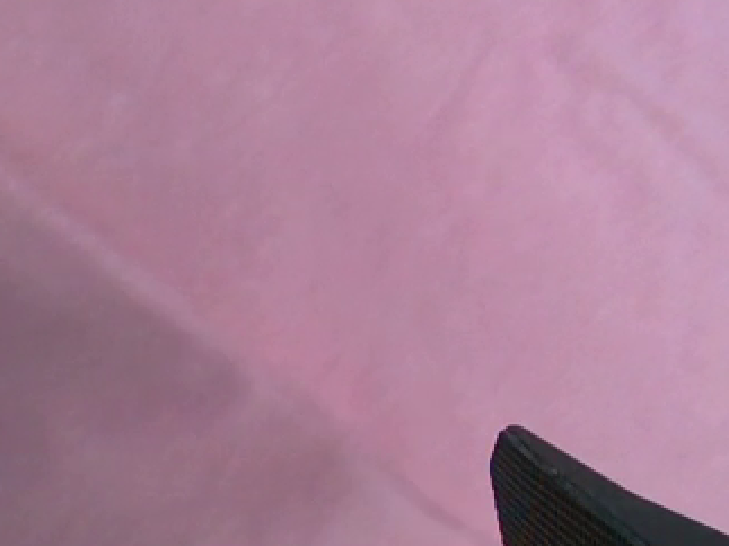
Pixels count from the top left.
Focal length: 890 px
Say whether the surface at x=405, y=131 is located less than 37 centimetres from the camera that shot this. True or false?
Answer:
true
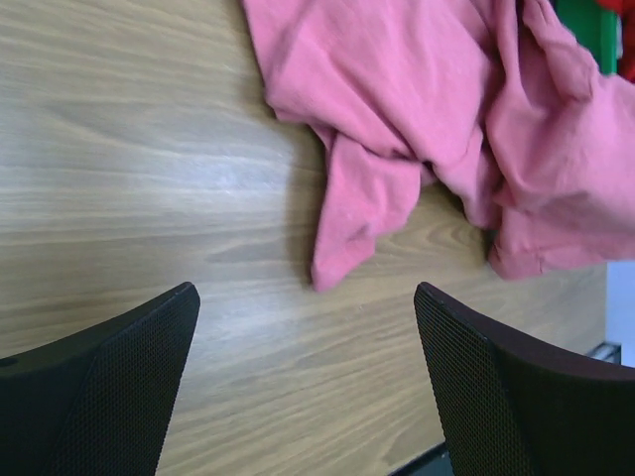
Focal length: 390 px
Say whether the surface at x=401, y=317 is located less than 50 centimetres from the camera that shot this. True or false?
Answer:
true
